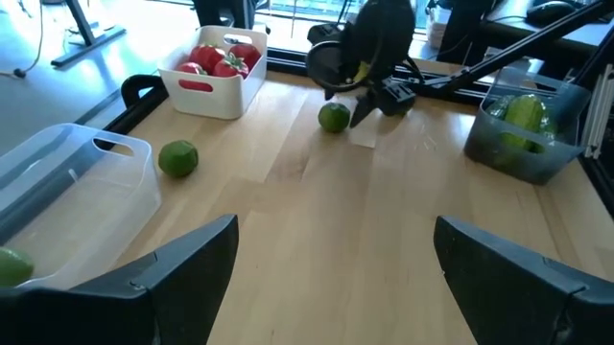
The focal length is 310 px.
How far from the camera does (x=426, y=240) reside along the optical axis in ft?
1.242

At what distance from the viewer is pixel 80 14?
2.502m

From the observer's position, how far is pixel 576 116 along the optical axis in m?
0.515

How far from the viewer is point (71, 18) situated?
293.5 cm

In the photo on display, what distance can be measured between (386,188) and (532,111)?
0.866ft

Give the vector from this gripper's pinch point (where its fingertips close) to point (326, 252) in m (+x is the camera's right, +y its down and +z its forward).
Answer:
(0.009, 0.070, 0.250)

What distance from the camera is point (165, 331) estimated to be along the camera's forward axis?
64mm

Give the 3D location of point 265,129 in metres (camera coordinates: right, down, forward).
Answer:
(-0.074, -0.076, 0.515)

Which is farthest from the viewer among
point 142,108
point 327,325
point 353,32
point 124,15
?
point 124,15

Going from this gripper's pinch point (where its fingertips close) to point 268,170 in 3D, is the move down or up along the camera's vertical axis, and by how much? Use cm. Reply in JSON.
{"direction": "up", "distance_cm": 2.7}

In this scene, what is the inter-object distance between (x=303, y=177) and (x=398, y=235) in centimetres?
15.0

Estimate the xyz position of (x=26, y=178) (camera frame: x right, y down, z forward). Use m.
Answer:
(-0.334, 0.004, 0.362)

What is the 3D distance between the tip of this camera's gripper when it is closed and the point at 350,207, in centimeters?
30.3

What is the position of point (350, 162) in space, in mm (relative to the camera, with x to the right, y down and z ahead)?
(61, -20, 469)

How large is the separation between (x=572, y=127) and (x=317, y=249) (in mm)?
487

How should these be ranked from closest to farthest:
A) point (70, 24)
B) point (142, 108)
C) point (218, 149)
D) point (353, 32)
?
point (353, 32) → point (218, 149) → point (142, 108) → point (70, 24)

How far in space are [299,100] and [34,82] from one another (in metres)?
2.605

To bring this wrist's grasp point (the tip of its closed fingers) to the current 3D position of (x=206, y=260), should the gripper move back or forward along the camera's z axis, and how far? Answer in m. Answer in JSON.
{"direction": "back", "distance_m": 0.028}

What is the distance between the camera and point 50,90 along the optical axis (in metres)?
2.150

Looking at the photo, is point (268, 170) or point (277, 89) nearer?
point (268, 170)

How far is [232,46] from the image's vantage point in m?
0.612

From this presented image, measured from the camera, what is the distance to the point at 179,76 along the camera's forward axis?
1.593ft

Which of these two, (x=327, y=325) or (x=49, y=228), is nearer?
(x=327, y=325)

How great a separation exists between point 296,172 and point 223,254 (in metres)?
0.360

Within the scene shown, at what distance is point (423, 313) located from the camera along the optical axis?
1.039 feet

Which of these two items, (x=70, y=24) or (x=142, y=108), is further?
(x=70, y=24)

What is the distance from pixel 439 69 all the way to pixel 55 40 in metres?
3.310
